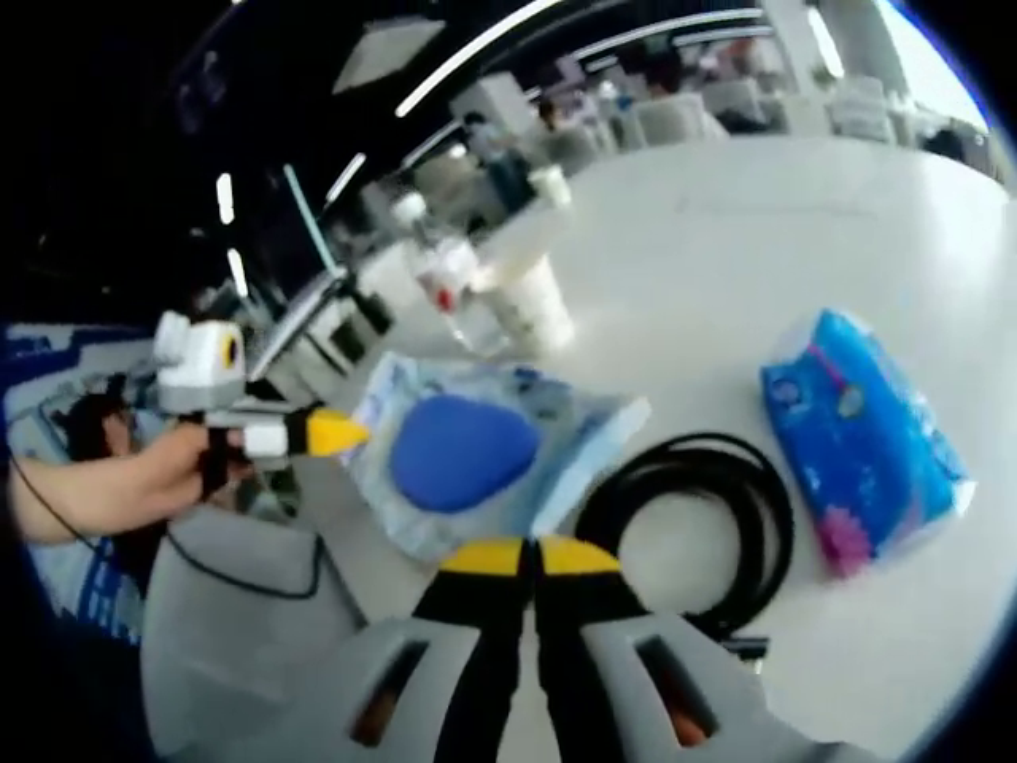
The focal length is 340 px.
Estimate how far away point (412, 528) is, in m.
0.171
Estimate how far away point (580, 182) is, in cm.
78.1
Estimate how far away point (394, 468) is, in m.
0.204
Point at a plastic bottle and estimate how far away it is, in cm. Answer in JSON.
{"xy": [442, 263], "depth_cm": 27.4}
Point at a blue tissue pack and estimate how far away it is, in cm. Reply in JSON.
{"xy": [421, 491], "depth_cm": 17.9}
